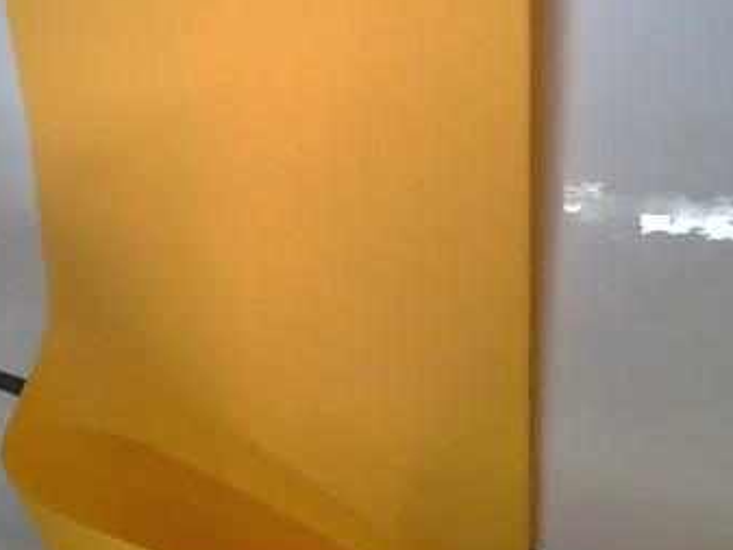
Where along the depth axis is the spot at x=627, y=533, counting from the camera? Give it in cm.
about 7.7 cm
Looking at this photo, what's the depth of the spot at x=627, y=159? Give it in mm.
about 74 mm
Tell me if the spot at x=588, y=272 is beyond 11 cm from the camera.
no
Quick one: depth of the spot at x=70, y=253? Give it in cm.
about 13.8 cm
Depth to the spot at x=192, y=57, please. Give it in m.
about 0.111 m
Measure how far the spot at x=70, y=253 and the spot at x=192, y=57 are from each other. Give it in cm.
about 4.4 cm
